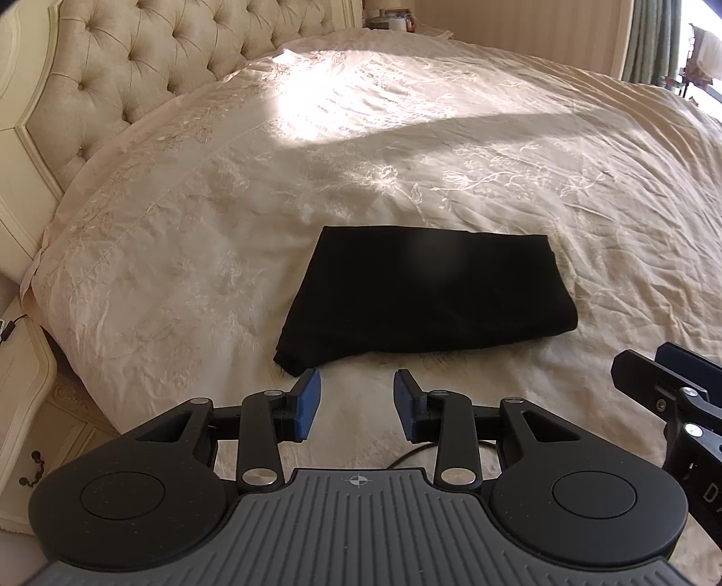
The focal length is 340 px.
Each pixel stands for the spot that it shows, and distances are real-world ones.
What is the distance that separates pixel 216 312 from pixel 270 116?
0.494 m

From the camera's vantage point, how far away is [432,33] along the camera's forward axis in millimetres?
1473

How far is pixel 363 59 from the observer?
33.58 inches

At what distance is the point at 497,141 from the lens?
59.7 cm

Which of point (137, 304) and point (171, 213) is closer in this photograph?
point (137, 304)

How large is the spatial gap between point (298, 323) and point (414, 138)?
461 millimetres

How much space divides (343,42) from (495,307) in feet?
3.647

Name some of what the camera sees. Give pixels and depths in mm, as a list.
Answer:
- bed [190,253]: 468 mm

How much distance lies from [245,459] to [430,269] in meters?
0.359

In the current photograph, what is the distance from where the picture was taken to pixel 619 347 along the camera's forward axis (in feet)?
1.068

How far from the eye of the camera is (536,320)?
0.345 m

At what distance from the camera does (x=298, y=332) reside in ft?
1.198

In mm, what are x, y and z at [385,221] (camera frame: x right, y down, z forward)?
(39, -117, 478)

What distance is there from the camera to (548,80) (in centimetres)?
84.4

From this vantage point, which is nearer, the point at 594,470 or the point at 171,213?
the point at 594,470

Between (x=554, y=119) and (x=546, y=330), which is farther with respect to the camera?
(x=554, y=119)

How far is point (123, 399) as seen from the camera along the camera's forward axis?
33.7 centimetres

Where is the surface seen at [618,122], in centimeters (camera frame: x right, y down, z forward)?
(78.7, -54.1, 67.6)
